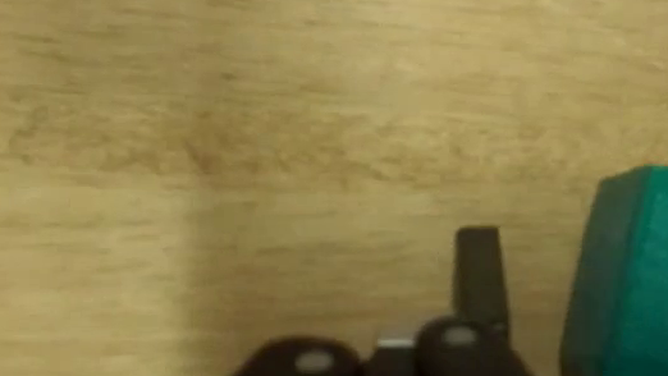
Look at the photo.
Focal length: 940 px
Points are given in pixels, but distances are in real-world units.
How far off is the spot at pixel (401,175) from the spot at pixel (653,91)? The distance is about 5.1 cm.
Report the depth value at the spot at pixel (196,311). The camera is 17.4 cm from the spot at pixel (196,311).
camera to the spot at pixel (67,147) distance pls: It's about 17.6 cm away.
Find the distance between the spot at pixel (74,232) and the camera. Around 17.5 cm.
